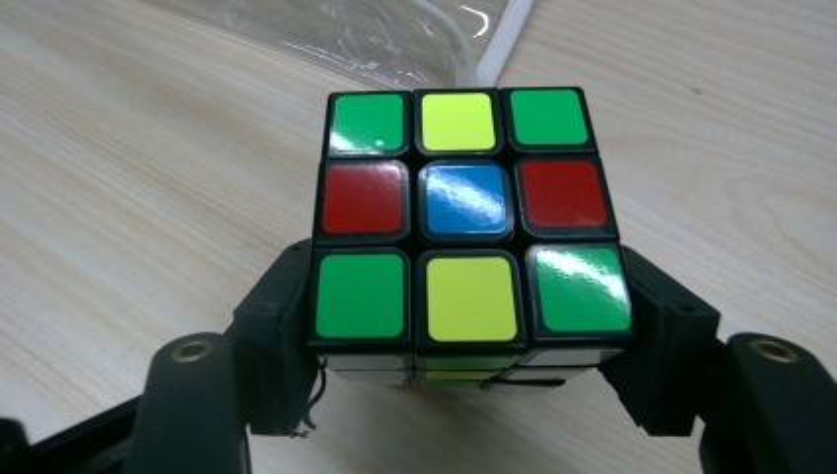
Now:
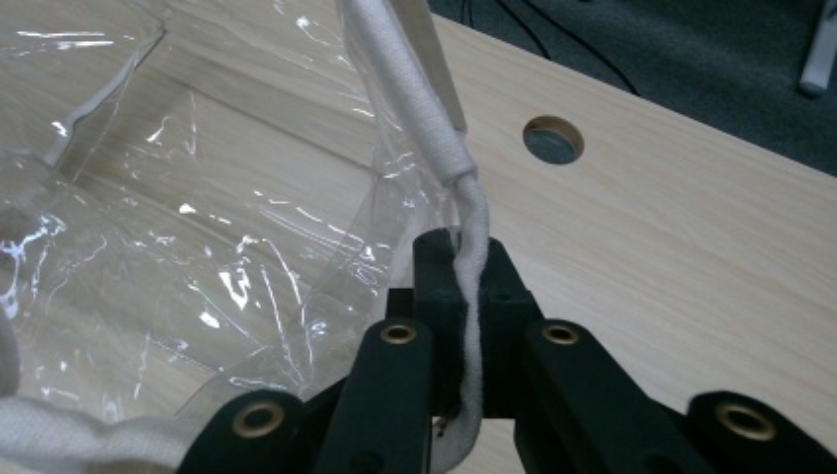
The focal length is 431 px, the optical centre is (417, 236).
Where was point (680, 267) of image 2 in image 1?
out of view
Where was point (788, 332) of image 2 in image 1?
out of view
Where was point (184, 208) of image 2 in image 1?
out of view
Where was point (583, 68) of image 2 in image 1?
out of view
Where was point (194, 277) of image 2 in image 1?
out of view
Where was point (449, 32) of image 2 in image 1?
out of view
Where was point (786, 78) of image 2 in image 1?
out of view
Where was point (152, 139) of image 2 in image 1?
out of view
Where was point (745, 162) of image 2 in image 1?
out of view
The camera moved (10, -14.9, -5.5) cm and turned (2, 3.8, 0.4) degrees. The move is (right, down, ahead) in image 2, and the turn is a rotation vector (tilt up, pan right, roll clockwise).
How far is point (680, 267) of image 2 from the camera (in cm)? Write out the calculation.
Match in image 1: out of view, so can't triangulate
Depth: about 29.8 cm
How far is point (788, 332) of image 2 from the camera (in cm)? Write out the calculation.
Match in image 1: out of view, so can't triangulate
Depth: about 28.1 cm
